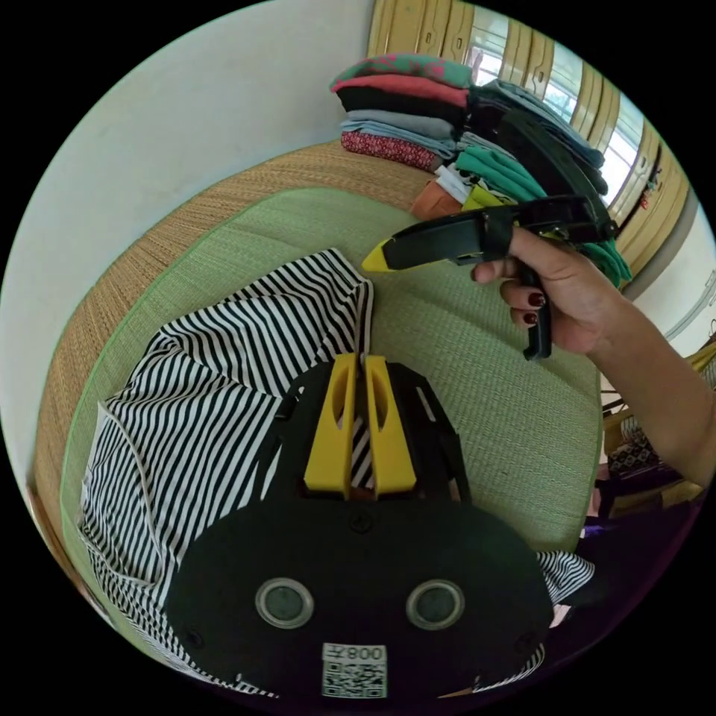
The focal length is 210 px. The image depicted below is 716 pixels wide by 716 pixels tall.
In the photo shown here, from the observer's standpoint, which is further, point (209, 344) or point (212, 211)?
point (212, 211)

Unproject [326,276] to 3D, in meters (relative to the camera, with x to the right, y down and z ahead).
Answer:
(-0.050, -0.129, 0.284)

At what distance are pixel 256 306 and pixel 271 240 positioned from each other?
173 mm

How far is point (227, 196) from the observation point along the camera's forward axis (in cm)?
39.2

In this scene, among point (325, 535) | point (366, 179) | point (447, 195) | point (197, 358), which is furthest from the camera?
point (366, 179)

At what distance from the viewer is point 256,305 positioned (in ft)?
0.774

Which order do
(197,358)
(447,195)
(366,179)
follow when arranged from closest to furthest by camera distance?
(197,358), (447,195), (366,179)

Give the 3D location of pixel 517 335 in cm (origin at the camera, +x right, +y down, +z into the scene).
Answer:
(25.3, -5.0, 28.5)

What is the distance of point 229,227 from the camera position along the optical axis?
32.9 centimetres

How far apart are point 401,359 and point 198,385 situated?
0.249 metres

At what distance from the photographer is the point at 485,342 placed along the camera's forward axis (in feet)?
0.903

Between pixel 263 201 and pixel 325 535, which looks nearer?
pixel 325 535

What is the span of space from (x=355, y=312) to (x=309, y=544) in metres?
0.243

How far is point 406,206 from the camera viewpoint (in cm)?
40.8

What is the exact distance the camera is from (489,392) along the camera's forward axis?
25.0 cm

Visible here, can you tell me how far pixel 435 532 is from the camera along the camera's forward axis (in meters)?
0.045

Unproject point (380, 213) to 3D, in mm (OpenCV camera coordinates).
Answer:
(40, -323, 378)

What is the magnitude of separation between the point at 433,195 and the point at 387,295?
0.234 meters

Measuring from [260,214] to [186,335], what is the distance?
0.314 meters

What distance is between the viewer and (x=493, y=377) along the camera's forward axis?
0.257m

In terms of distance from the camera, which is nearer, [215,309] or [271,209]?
[215,309]

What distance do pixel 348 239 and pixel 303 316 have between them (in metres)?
0.195

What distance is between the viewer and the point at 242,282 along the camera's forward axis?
0.275 metres
